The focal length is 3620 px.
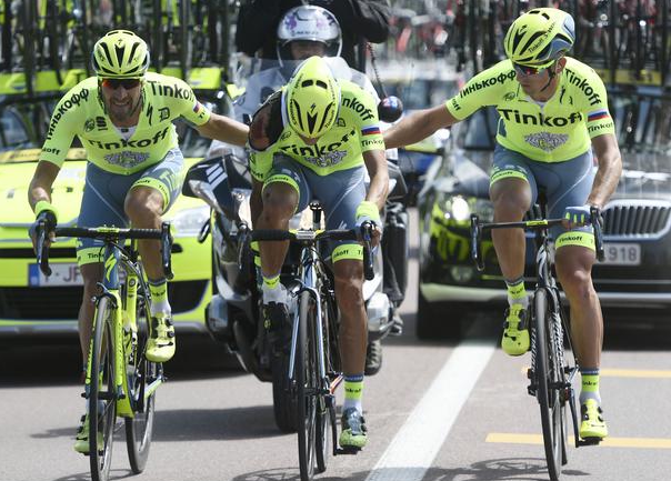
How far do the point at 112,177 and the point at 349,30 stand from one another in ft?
19.2

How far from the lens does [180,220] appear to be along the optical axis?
21767 millimetres

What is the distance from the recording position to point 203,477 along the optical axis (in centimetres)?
1597

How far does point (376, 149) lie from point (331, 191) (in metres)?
0.62

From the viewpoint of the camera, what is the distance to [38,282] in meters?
21.6

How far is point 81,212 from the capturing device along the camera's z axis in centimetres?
1666

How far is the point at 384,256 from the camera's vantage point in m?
20.5

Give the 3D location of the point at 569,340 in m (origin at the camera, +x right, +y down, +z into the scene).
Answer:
(1.08, 0.46, 16.75)

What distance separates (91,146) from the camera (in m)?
16.5

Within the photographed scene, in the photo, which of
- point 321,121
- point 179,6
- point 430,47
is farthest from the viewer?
point 430,47

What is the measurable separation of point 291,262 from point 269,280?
1.68 m

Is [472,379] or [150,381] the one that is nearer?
[150,381]

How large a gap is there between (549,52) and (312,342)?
162cm

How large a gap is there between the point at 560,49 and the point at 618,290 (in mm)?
8664

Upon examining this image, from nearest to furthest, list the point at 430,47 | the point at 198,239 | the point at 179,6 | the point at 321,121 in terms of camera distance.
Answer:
the point at 321,121 < the point at 198,239 < the point at 179,6 < the point at 430,47

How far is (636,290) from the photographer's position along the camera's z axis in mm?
24294

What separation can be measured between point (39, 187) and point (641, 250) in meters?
9.01

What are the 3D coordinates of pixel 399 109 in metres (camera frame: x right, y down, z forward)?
(0.32, -0.65, 17.89)

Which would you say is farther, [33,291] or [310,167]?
[33,291]

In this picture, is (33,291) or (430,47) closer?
(33,291)

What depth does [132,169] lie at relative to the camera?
1661cm

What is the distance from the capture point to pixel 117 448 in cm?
1780

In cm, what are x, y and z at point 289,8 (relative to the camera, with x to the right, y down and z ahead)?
(-28, -141, 2197)
